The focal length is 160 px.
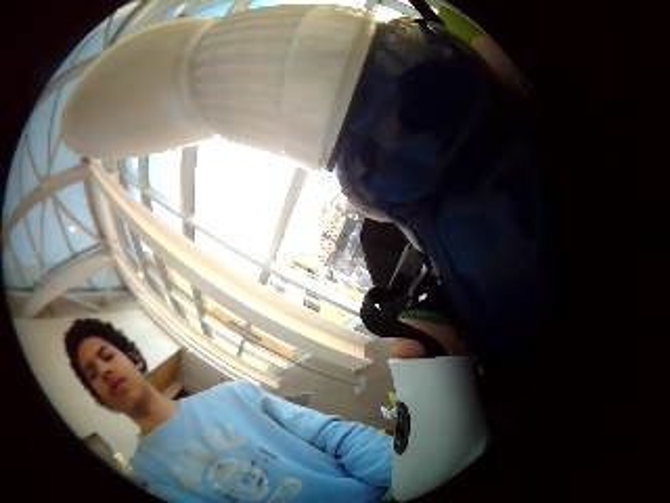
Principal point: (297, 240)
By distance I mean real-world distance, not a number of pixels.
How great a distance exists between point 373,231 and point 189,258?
1.510m

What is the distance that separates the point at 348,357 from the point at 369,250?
121.4 centimetres

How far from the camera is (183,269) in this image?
1.278 meters

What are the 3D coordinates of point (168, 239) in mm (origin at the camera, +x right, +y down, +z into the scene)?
(-1324, -6, 1389)

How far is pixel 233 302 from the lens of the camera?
1235 millimetres

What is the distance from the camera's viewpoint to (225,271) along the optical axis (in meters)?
1.377

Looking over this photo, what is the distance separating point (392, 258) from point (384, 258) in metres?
0.025

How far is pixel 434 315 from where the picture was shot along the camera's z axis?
0.308 metres

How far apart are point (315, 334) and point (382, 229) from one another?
1.117 metres

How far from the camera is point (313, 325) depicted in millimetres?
1300

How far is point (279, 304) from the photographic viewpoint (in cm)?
133.2

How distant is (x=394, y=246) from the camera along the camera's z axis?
43.3cm

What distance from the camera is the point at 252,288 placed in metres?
1.353

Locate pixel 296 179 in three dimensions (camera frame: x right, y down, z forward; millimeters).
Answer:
(-6, -419, 1063)

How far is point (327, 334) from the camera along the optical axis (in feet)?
4.210

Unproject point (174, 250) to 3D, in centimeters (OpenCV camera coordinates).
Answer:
(-116.1, 9.4, 130.6)
